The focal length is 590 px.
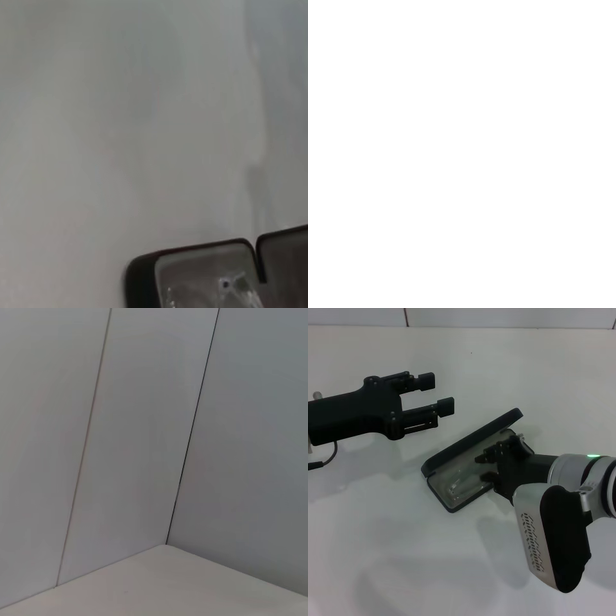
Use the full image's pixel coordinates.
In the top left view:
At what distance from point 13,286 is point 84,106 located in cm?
7.6

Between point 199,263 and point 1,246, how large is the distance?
82 millimetres

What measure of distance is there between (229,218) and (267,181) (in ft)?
0.151

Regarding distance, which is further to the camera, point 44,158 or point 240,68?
point 240,68

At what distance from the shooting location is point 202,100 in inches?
11.66

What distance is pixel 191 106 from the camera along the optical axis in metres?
0.288

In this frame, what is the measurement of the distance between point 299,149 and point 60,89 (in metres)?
0.185

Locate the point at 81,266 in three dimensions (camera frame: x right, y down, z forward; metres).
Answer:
(-0.026, 0.040, 0.212)

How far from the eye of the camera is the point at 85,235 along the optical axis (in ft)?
0.711

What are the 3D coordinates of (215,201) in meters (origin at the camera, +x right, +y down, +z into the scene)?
(0.029, 0.023, 0.282)

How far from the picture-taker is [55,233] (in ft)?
0.679

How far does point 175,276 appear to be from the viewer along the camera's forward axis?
0.227 m

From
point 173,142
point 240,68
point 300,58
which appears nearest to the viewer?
point 173,142

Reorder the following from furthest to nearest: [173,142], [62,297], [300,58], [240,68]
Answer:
[300,58]
[240,68]
[173,142]
[62,297]

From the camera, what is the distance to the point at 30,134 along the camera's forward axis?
0.689ft

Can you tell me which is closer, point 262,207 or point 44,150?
point 44,150

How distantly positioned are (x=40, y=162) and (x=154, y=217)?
5.9 centimetres

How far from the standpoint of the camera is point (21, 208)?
199 mm

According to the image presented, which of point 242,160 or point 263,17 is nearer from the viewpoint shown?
point 242,160

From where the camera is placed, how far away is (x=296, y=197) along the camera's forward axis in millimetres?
342

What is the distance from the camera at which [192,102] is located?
289mm

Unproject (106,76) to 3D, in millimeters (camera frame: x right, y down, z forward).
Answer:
(-20, -32, 247)

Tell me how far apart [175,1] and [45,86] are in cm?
10.9
